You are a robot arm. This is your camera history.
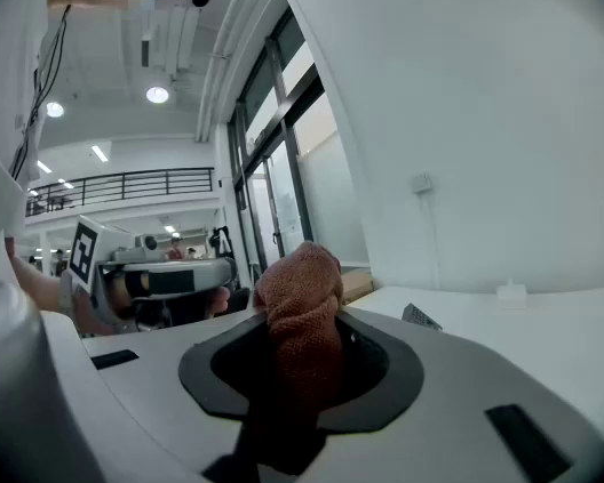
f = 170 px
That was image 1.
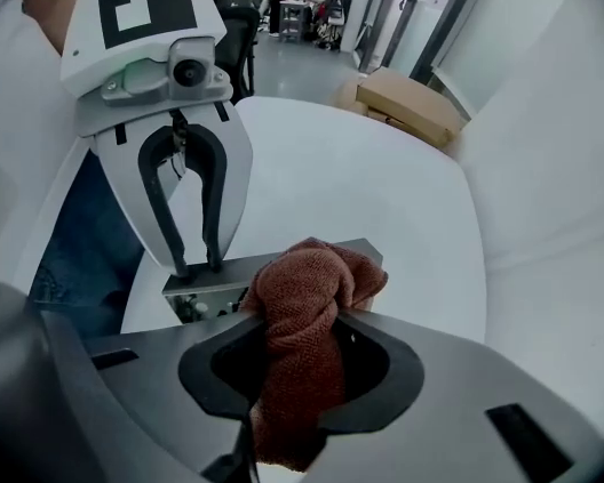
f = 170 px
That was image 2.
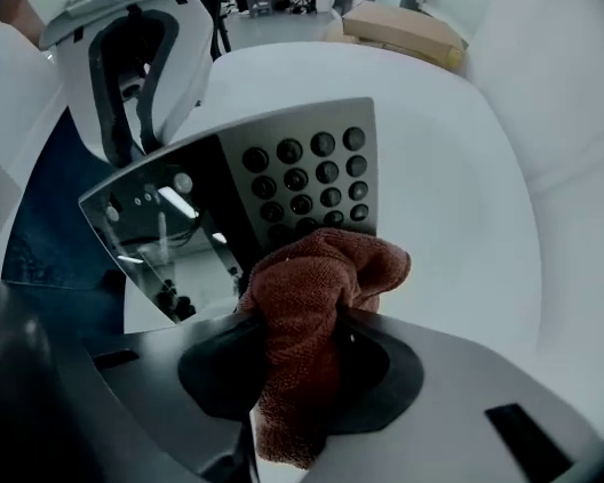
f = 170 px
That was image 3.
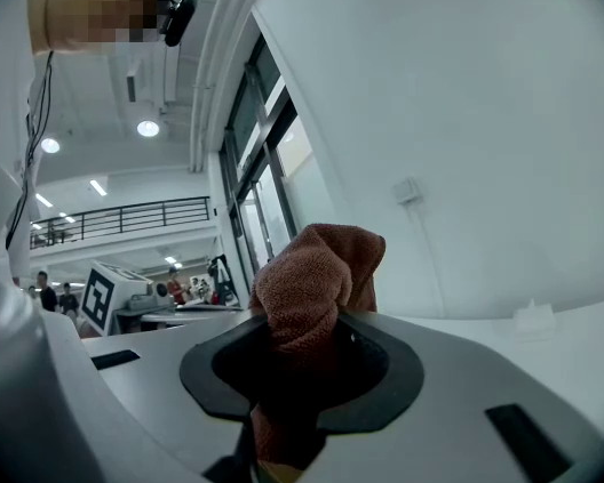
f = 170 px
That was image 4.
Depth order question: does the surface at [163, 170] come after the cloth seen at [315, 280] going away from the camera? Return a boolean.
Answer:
True
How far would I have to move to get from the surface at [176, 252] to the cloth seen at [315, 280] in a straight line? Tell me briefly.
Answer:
roughly 206.0 in
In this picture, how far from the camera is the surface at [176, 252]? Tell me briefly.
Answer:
Somewhere near 160.9 in.
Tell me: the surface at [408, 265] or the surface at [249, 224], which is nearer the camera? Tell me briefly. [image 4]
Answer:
The surface at [408, 265], by the look of it.
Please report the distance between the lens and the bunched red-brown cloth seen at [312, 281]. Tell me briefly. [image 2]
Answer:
Roughly 3.7 in.
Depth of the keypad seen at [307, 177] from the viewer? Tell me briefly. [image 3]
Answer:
Looks like 2.9 in.
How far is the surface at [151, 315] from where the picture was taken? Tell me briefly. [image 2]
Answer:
The depth is 6.9 in.
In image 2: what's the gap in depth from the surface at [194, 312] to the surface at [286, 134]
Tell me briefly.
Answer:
Around 7.1 in, I think.
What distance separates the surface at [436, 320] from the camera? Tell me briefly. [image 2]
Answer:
I'd say 9.0 in.
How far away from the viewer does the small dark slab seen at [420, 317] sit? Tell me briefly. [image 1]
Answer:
Looks like 15.6 in.
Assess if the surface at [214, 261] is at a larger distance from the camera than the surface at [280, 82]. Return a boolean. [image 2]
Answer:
False
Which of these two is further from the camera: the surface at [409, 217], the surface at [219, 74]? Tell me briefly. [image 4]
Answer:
The surface at [219, 74].
